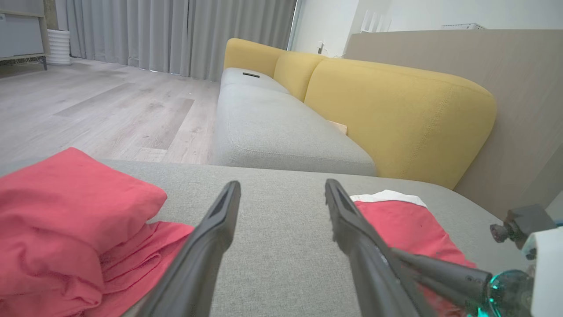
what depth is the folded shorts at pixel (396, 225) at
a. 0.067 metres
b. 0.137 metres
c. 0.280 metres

c. 0.280 metres

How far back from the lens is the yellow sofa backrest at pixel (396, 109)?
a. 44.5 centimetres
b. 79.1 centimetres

b. 79.1 centimetres

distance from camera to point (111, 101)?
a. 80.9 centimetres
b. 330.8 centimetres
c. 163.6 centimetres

c. 163.6 centimetres

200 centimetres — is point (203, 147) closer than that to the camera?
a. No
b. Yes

b. Yes

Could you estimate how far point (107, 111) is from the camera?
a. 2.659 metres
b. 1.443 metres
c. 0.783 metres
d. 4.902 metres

b. 1.443 metres

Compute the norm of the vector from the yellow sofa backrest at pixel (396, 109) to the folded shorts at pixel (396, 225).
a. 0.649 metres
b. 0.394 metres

a. 0.649 metres

